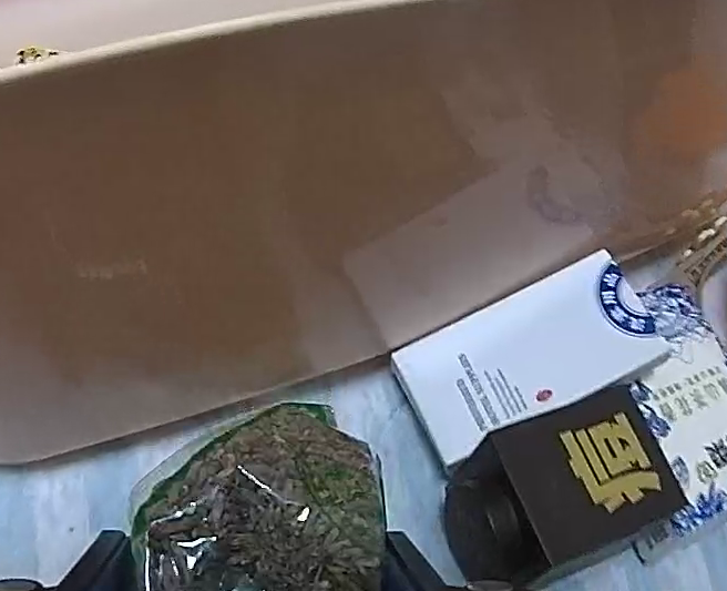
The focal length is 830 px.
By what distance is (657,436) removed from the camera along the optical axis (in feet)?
0.612

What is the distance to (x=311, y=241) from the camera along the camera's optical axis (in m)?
0.136

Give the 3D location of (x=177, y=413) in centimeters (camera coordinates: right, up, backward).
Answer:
(-4.0, -2.5, -17.3)

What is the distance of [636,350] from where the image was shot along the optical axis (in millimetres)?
184

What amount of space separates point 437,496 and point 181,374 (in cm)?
6.9

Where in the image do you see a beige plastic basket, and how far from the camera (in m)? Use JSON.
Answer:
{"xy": [365, 205], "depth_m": 0.133}

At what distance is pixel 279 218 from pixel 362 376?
0.082 m

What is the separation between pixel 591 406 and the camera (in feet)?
0.585

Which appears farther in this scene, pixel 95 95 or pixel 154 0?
pixel 154 0

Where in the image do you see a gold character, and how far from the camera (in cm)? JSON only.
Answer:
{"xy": [593, 475], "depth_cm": 16.8}

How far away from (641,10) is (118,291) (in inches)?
3.68

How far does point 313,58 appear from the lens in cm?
9.9

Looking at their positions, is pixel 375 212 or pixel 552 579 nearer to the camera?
pixel 375 212

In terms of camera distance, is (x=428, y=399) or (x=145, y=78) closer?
(x=145, y=78)

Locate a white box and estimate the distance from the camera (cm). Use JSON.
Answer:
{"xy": [532, 349], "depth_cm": 18.6}

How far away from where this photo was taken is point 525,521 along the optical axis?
0.159m

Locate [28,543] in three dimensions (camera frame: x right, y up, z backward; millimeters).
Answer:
(-71, -53, -161)

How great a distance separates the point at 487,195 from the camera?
15.1 cm

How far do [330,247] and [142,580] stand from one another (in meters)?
0.065

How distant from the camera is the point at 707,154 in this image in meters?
0.192
